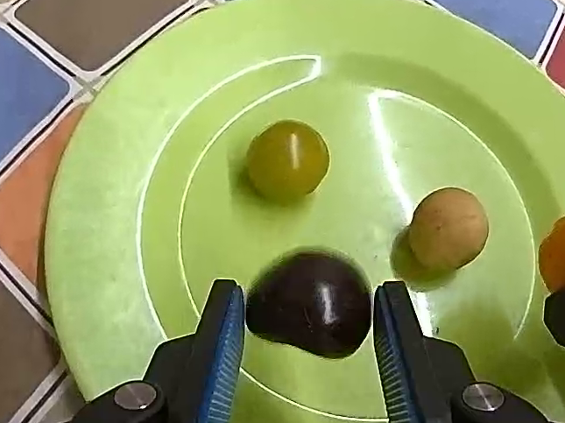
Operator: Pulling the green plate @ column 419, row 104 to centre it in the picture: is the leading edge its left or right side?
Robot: Left
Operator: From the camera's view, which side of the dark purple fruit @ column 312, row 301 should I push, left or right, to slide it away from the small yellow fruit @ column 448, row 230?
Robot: Right
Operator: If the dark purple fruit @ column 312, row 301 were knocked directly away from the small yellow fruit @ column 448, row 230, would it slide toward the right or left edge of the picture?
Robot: Left
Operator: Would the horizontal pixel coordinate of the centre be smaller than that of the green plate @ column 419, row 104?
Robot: Yes
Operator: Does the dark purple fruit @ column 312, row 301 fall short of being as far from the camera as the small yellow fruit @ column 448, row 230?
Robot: Yes
